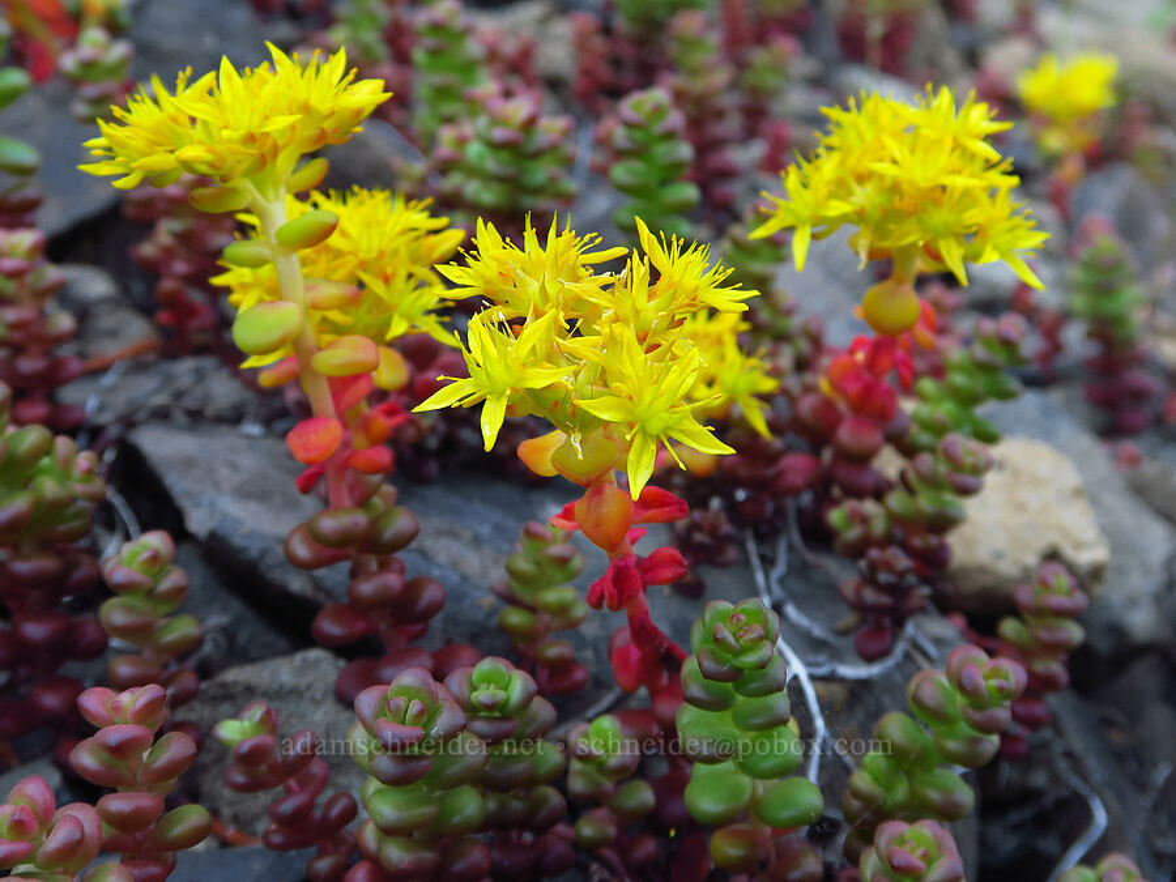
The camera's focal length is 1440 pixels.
At what distance from the camera does the gray rock @ (234, 507) appear?
[A] 8 cm
[B] 5 cm
[C] 13 cm
[D] 20 cm
[D] 20 cm

The spot at pixel (72, 233) vs the yellow flower cluster @ (601, 348), which is nearer the lens?
[A] the yellow flower cluster @ (601, 348)
[B] the spot at pixel (72, 233)
[A] the yellow flower cluster @ (601, 348)

What's the depth to the tan rock @ (1025, 527)?
[A] 23 cm
[B] 14 cm
[C] 36 cm
[A] 23 cm

Estimate how far the sedum plant @ (309, 303) lies from the clump of succulents @ (1113, 329) in the physical scene.
[A] 18 cm
[B] 36 cm
[C] 9 cm
[A] 18 cm

When you look at this photo, can you tell me which of the two, the fleshy leaf rosette @ (742, 733) or the clump of succulents @ (1113, 329), is positioned farther away from the camera that took it?
[A] the fleshy leaf rosette
[B] the clump of succulents
[B] the clump of succulents

Please verify whether the lens is less than 10 cm from the sedum plant @ (309, 303).
[A] No
[B] Yes
[A] No

As seen in the photo, which lies farther from the camera: the spot at pixel (499, 280) or the spot at pixel (1154, 622)?
[A] the spot at pixel (499, 280)
[B] the spot at pixel (1154, 622)
[B] the spot at pixel (1154, 622)

Distance of the spot at pixel (510, 273) from camera < 30 cm?
[A] Yes
[B] No
[A] Yes

